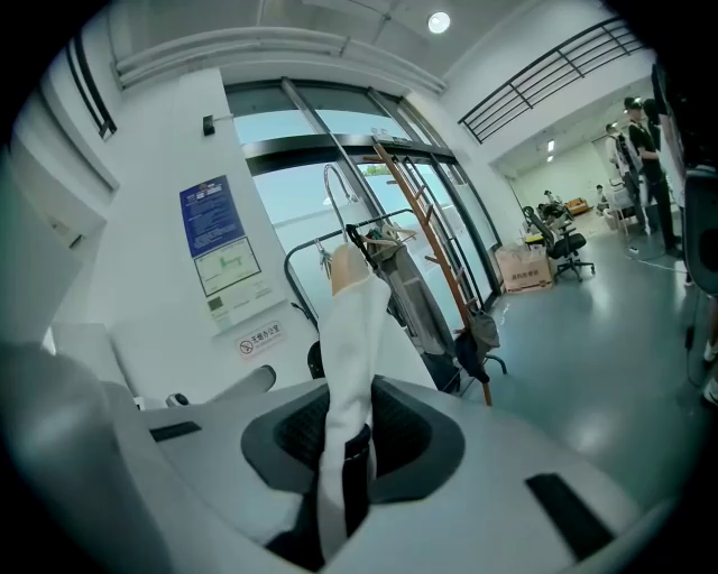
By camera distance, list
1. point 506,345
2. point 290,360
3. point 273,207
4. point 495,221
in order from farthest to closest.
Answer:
point 495,221, point 506,345, point 273,207, point 290,360

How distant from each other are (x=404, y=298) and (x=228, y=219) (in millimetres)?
1087

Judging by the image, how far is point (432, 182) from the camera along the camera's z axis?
2.08 metres

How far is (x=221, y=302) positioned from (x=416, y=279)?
104.2 centimetres

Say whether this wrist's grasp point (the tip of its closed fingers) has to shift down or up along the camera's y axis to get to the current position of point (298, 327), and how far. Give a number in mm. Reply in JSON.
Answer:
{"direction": "down", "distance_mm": 130}

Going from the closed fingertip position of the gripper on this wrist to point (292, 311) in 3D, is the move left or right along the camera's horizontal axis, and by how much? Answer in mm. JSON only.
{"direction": "left", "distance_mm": 328}

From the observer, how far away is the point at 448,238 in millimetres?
1866

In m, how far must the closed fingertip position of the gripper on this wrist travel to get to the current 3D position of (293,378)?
0.83

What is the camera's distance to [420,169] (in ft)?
6.58

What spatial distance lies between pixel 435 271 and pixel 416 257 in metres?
0.29

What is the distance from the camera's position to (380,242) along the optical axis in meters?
0.90

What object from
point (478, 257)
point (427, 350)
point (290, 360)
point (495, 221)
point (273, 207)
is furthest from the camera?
point (495, 221)

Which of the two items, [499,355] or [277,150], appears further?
[499,355]

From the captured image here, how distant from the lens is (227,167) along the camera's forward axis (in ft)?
2.38

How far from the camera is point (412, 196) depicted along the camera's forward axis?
617 mm

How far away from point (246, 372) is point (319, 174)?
66.20 inches

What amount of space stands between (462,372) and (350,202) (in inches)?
74.14

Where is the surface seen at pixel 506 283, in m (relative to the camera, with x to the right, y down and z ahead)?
(2.212, -0.132, 2.081)

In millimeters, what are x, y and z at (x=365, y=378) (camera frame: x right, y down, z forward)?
(3, 48, 89)

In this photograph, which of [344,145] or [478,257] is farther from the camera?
[478,257]

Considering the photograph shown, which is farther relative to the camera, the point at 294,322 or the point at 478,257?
the point at 478,257

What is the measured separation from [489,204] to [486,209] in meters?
0.11

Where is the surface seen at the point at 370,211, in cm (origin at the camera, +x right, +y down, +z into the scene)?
(10.7, -75.1, 149.0)

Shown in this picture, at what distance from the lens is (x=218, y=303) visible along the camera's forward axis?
2.134 feet

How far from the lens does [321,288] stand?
1.19 m

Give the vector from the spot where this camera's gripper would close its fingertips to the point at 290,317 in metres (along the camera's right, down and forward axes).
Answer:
(-0.341, 0.078, 0.707)

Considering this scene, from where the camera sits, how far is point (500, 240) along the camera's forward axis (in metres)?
2.70
